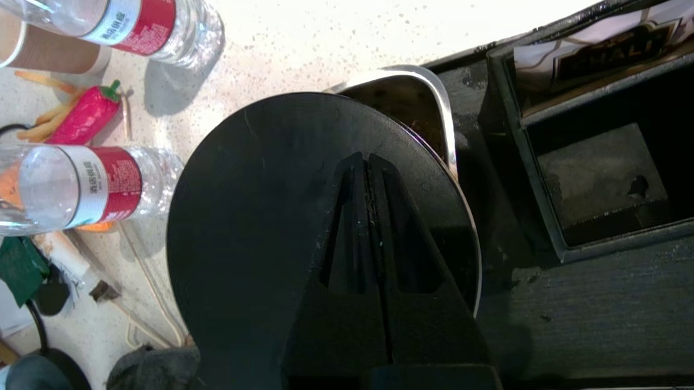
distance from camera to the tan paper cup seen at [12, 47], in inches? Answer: About 13.2 in from the camera.
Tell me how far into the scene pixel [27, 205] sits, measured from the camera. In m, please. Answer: It's 0.256 m away.
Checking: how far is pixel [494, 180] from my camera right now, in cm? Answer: I'd say 29.1 cm.
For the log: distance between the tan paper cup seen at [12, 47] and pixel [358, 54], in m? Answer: 0.302 m or so.
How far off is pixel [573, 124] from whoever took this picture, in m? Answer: The camera is 0.259 m from pixel [573, 124].
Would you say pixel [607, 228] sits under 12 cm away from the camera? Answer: no
